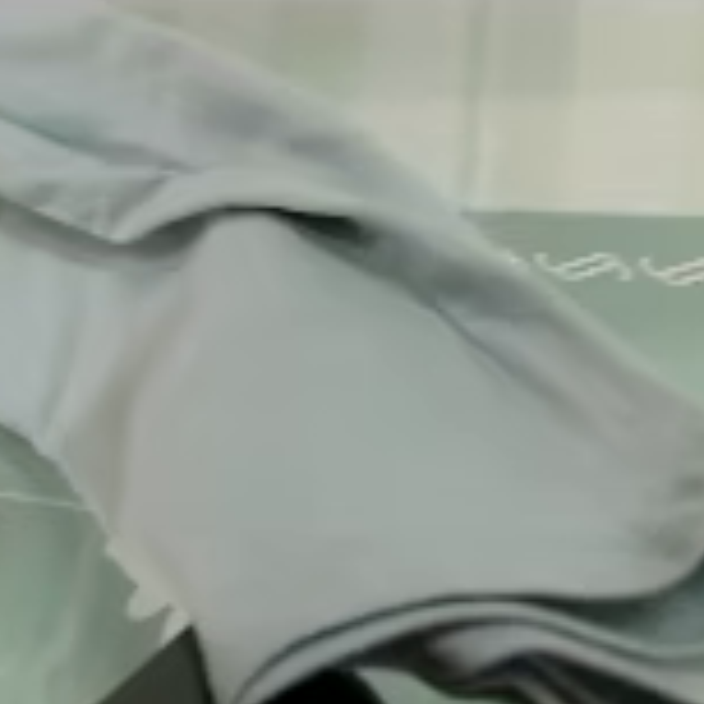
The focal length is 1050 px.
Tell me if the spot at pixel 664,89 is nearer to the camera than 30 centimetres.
no
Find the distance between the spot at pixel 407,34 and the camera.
42 centimetres
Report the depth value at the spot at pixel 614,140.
39 centimetres
